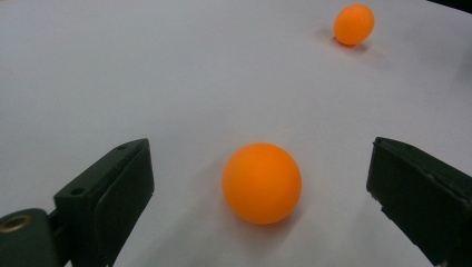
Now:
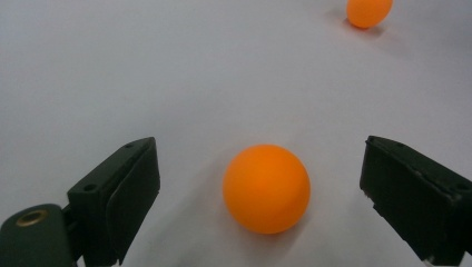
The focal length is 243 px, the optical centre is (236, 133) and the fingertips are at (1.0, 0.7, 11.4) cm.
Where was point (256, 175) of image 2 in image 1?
[252, 169]
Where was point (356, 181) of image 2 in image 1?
[359, 183]
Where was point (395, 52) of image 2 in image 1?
[380, 67]
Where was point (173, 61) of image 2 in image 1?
[172, 71]
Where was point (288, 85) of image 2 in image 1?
[282, 94]
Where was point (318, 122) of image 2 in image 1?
[311, 127]
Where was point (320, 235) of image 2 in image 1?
[313, 228]
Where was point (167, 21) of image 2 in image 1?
[167, 35]
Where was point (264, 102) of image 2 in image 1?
[259, 109]
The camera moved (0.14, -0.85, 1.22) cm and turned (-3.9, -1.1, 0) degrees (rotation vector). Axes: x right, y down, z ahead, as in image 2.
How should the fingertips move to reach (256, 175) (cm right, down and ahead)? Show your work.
Match in image 1: (252, 169)
Lens distortion: small
Without the rotation = (252, 169) rotated by (3.9, 1.1, 0) degrees = (257, 152)
Disparity in y = 152 − 175 = -23 px
Pixels from centre = 152 − 133 = 19 px
Depth = (focal length × move down − pixels from centre × move ahead) / disparity = (243 × (-0.85) − 19 × 1.22) / (-23) = (-206.55 − 23.18) / (-23) = -229.73 / (-23) = 10.0 cm
Right of the camera = (x − centre x) × depth / focal length = (256 − 236) × 10.0 / 243 = 0.8 cm
Down from the camera = (y − centre y) × depth / focal length = (175 − 133) × 10.0 / 243 = 1.7 cm
From the fingertips = (right, down, depth) − fingertips = (0.8, 1.7, 10.0) − (1.0, 0.7, 11.4) = (-0.2, 1.0, -1.4) cm
Between the fingers? yes
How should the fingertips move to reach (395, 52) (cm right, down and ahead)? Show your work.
Match in image 1: (380, 67)
Lens distortion: small
Without the rotation = (380, 67) rotated by (3.9, 1.1, 0) degrees = (390, 48)
Disparity in x = 390 − 395 = -5 px, too small to triangulate
Estimated depth ≈ 22.8 cm
Right of the camera ≈ 15.2 cm
Down from the camera ≈ -7.7 cm
From the fingertips = (right, down, depth) − fingertips = (15.2, -7.7, 22.8) − (1.0, 0.7, 11.4) = (14.2, -8.4, 11.4) cm
Between the fingers? no
